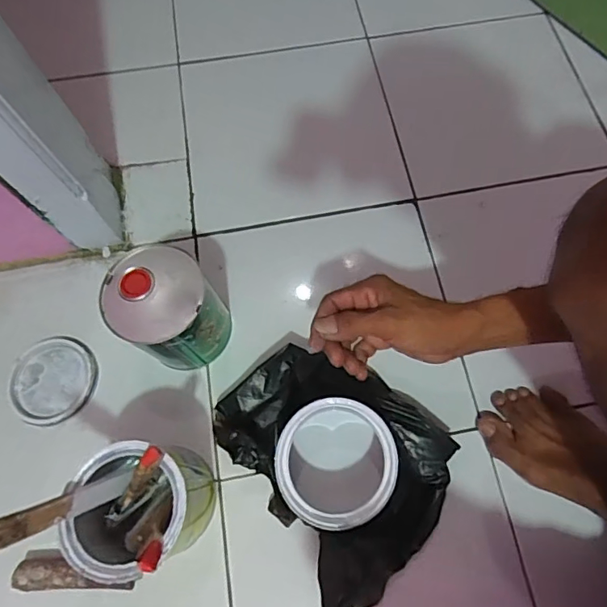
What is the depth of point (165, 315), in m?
0.48
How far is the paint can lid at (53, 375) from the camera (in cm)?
56.2
